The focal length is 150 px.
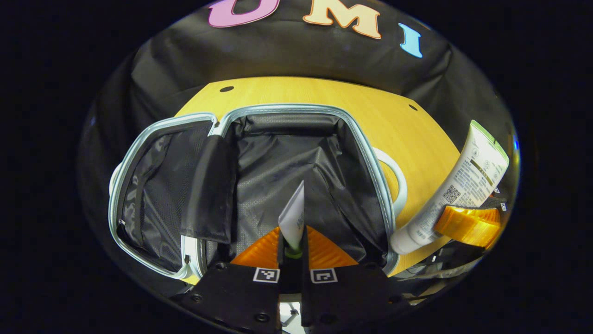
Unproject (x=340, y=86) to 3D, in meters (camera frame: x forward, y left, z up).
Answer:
(0.514, -0.188, 0.397)

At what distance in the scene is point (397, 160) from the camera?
1.000 feet

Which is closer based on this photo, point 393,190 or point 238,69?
point 393,190

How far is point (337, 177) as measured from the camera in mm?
239

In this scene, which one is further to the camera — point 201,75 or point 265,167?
point 201,75

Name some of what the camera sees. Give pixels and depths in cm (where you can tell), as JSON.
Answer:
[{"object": "suitcase", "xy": [259, 185], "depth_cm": 22.7}, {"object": "small tube", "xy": [293, 218]}, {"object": "table", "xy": [324, 95], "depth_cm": 44.6}]

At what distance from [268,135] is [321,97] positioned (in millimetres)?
283

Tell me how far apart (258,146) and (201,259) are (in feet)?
0.756

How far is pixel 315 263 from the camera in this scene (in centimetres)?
7.6

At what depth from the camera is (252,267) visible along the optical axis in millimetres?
65

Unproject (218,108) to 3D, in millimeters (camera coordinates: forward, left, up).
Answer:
(371, 235, 210)

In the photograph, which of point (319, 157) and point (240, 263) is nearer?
point (240, 263)

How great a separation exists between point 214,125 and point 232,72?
1.575 ft

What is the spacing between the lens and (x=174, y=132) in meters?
0.240

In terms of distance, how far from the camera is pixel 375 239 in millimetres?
154

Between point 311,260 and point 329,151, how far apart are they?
223 millimetres

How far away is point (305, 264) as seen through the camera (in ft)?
0.238

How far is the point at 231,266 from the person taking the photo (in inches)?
2.44
